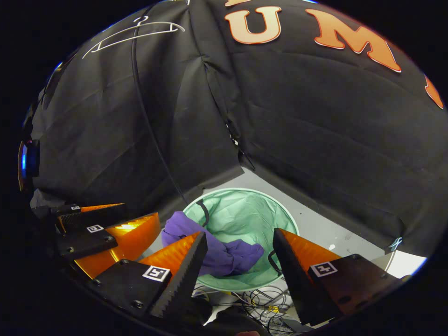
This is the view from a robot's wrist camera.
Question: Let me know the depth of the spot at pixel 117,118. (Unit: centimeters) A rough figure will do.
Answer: About 60 centimetres.

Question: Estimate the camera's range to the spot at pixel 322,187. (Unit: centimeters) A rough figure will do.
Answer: About 69 centimetres.

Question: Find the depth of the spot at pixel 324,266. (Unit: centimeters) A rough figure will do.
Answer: About 6 centimetres.

